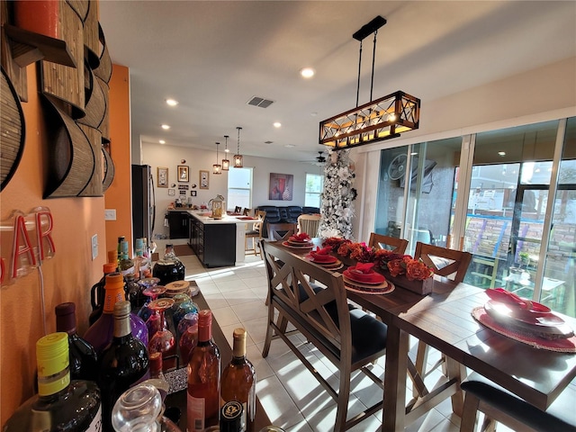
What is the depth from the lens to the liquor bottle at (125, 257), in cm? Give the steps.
Opposite edges: (122, 240), (127, 274)
Real size parallel to the image plane ≈ 18.4 cm
Size in the image = √((127 - 122)² + (274 - 240)²) = 34 px
Focal length ≈ 240 px
Depth = focal length · real size / size in the image = 240 · 18.4 / 34 = 129.9 cm
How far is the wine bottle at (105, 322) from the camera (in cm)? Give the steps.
Opposite edges: (106, 275), (106, 347)
Real size parallel to the image plane ≈ 21.0 cm
Size in the image = 347 - 275 = 72 px
Depth = focal length · real size / size in the image = 240 · 21.0 / 72 = 70.0 cm
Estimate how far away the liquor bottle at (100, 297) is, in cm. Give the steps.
Opposite edges: (110, 262), (89, 324)
Real size parallel to the image plane ≈ 25.1 cm
Size in the image = √((110 - 89)² + (324 - 262)²) = 65 px
Depth = focal length · real size / size in the image = 240 · 25.1 / 65 = 92.7 cm
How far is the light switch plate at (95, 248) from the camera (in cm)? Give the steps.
Opposite edges: (94, 234), (95, 259)
Real size parallel to the image plane ≈ 12.8 cm
Size in the image = √((95 - 94)² + (259 - 234)²) = 25 px
Depth = focal length · real size / size in the image = 240 · 12.8 / 25 = 122.9 cm
